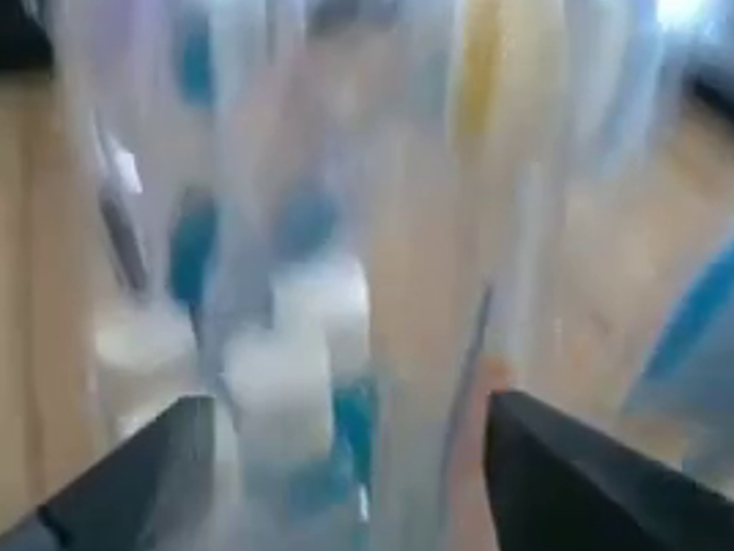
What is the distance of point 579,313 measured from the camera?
341mm

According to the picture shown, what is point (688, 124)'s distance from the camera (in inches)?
18.15

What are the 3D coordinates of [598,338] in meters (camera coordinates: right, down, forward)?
(0.082, 0.023, 0.329)

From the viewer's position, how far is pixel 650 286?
35.2 cm

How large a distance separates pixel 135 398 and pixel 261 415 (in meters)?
0.027

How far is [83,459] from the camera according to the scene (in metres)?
0.282

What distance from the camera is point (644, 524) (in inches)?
2.91

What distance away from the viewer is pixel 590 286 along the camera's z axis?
1.159 ft

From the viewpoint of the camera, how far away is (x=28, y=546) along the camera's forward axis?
6.4 centimetres

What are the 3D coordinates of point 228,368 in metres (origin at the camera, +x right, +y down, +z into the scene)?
(-0.028, 0.018, 0.174)

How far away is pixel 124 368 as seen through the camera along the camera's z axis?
175mm

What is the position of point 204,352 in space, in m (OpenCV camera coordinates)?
(-0.033, 0.015, 0.178)

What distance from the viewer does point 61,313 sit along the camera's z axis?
1.121 feet
